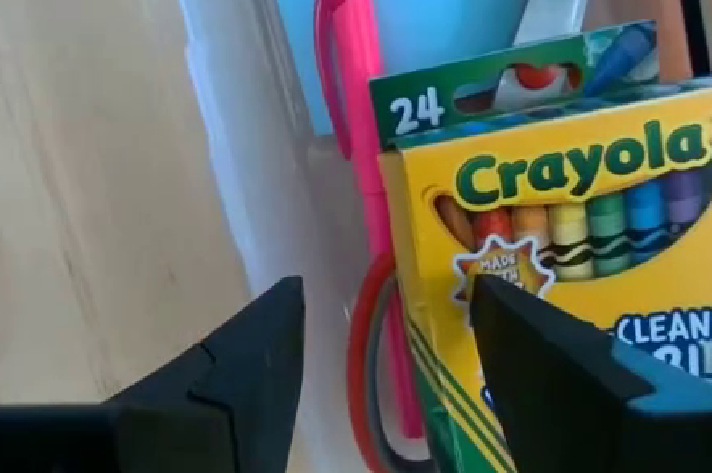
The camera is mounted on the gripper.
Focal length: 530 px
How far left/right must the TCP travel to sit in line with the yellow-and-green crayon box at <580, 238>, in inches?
About 1.4 in to the right, I think.
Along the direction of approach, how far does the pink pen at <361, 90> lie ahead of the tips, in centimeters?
About 4.0 cm along the axis.
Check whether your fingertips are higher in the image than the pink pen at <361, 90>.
No.
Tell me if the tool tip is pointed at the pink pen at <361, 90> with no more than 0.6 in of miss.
no
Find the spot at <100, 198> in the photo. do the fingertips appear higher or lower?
In the photo, the fingertips appear lower than the spot at <100, 198>.
